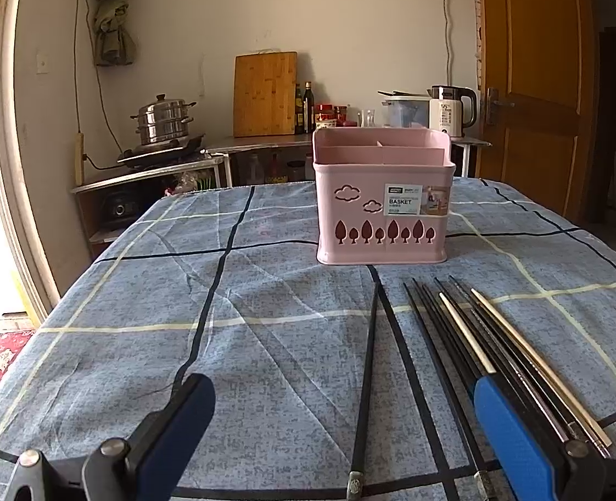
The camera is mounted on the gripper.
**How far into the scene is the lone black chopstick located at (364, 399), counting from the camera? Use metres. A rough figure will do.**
Its depth is about 0.20 m.

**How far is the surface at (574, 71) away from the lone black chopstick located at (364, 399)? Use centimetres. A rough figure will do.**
198 cm or so.

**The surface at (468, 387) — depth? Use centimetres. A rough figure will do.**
Looks like 19 cm.

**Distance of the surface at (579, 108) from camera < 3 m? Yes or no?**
yes

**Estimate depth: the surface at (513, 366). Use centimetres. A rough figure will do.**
20 cm or so.

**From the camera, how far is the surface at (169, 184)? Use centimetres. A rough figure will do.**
Somewhere near 141 cm.

